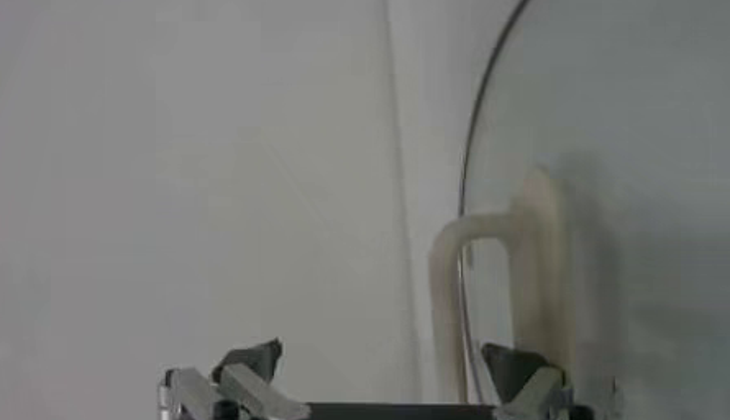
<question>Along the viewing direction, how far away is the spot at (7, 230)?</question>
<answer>about 43.5 cm</answer>
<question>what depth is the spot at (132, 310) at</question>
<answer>about 44.9 cm</answer>
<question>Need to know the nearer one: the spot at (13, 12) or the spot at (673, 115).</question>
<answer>the spot at (673, 115)</answer>
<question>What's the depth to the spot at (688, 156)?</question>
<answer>about 17.0 cm</answer>
